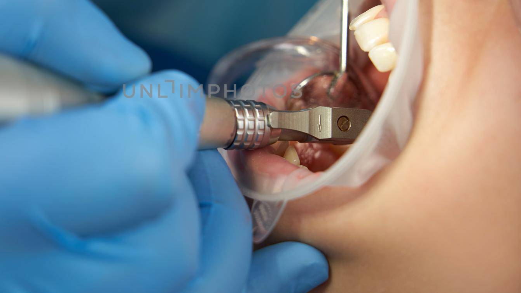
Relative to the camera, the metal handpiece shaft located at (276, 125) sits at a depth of 8.9 in.
